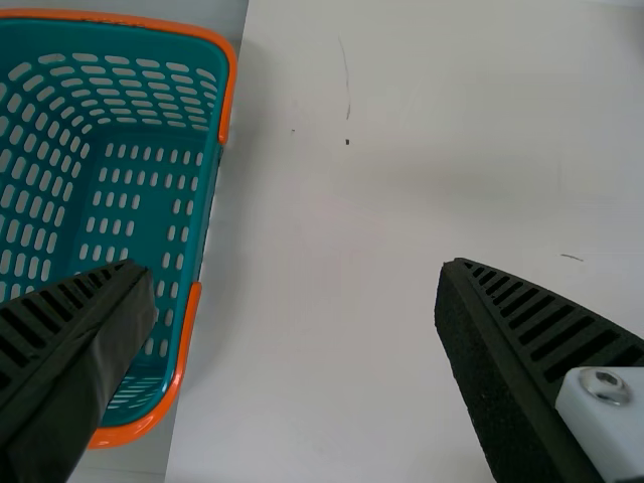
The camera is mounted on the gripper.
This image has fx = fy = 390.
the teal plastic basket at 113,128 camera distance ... 54.2 cm
